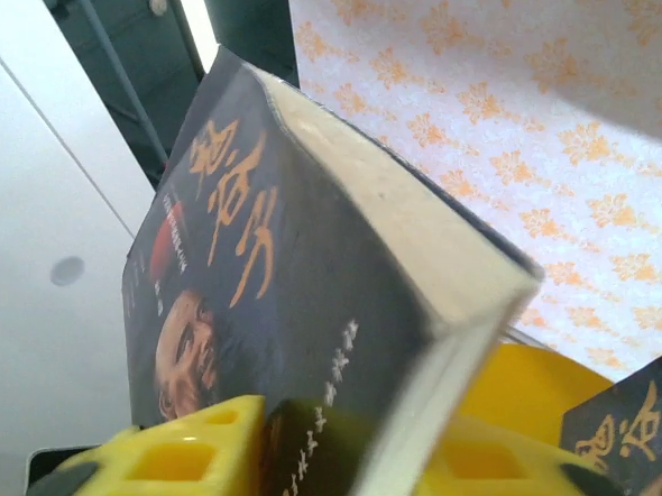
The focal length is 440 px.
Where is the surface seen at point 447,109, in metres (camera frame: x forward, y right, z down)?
(0.548, 0.145, -0.173)

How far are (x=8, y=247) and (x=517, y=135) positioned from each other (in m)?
1.667

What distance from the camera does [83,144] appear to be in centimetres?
155.9

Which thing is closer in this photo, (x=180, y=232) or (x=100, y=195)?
(x=180, y=232)

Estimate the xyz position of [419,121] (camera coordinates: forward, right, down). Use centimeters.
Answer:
(59.2, 11.9, -17.0)

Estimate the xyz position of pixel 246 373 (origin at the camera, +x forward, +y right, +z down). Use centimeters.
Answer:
(10.5, -2.0, 3.0)

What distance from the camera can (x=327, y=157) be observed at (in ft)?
0.299

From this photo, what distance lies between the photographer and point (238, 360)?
0.360 ft

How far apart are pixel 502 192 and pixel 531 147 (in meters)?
0.088

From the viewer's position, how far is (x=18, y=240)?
59.88 inches

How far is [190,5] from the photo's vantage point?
5.880ft

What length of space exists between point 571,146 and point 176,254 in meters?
0.467

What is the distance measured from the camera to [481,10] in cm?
43.7

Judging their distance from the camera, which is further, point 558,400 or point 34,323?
point 34,323

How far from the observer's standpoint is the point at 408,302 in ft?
0.208

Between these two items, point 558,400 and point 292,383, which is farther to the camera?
point 558,400

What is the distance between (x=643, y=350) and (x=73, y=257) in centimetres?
184.9

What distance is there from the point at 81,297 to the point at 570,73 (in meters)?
1.959

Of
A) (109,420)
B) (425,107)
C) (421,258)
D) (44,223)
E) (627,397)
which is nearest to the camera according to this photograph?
(421,258)

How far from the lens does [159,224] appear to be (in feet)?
0.612

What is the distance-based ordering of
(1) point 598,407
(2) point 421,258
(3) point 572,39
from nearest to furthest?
(2) point 421,258, (1) point 598,407, (3) point 572,39

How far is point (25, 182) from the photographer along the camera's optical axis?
145.2 centimetres

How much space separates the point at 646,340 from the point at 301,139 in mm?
706
